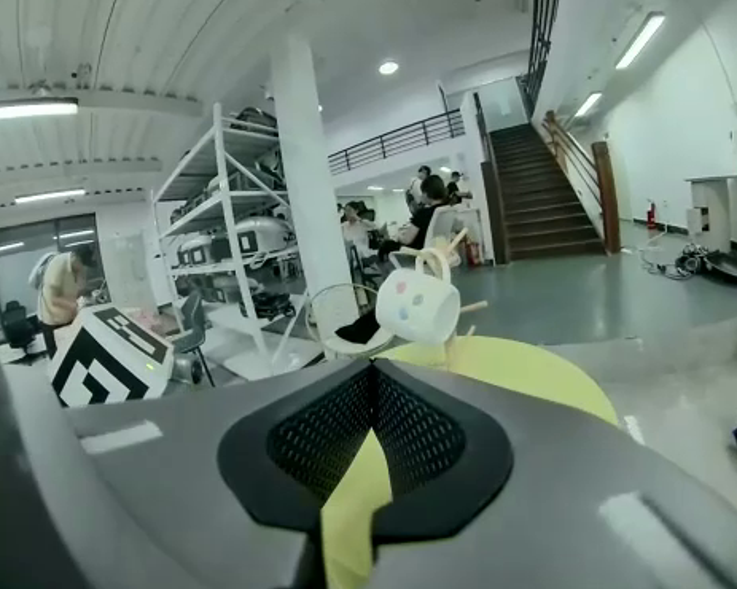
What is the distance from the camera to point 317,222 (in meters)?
1.57

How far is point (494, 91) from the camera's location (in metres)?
5.33

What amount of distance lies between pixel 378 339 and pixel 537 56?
592.3cm

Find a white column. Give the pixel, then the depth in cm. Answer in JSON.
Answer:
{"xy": [300, 164], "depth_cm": 143.2}

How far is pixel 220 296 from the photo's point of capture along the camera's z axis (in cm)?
206.3

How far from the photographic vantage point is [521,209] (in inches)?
121.70

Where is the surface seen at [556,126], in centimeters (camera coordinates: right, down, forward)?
(338.9, -282.6, 289.8)

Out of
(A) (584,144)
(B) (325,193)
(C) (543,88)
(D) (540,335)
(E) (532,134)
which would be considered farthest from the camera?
(E) (532,134)

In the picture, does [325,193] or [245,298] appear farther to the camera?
[325,193]

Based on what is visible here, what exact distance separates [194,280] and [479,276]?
3.14m

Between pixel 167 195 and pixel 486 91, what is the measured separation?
875.4cm

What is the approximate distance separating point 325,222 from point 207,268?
0.94 meters

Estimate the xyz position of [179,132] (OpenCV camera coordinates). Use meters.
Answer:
(-2.566, -1.989, 2.239)

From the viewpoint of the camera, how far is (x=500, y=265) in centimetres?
273.8

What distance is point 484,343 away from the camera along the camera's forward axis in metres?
0.63

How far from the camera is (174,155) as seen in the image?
108.48 inches

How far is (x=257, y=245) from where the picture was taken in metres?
1.46

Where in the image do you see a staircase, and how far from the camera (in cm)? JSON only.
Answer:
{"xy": [542, 202], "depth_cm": 295.1}

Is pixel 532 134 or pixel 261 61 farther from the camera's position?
pixel 532 134
